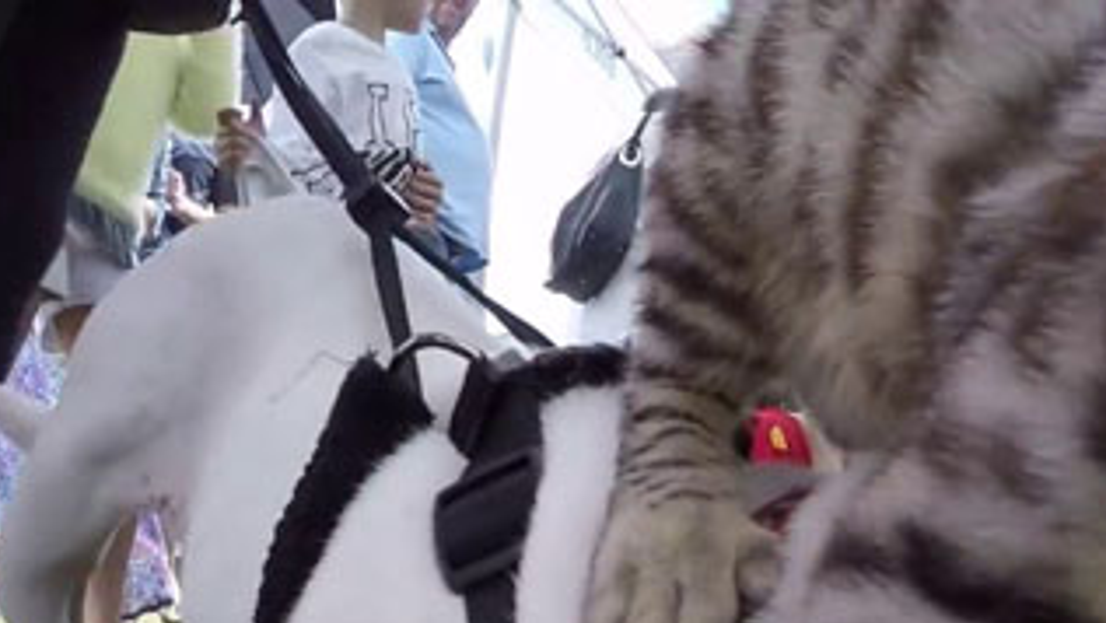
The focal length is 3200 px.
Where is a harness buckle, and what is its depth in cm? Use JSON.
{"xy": [484, 519], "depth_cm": 74.2}
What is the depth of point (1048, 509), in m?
0.59
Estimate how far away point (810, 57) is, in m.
0.76
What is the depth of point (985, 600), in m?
0.59
